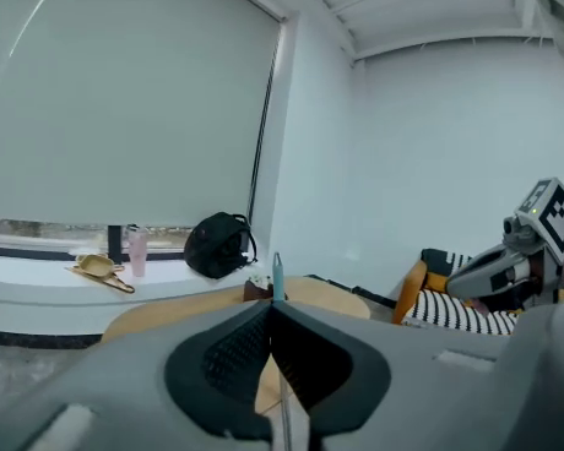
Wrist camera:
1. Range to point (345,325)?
Approximately 7.8 cm.
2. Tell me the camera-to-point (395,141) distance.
Approximately 157.2 cm.
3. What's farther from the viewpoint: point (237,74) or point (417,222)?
That's point (417,222).
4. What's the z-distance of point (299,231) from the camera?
It's about 145.3 cm away.
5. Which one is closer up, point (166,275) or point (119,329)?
Point (119,329).
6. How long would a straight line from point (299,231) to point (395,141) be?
Somewhere around 129.8 cm.
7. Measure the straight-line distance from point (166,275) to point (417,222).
About 195.4 cm.
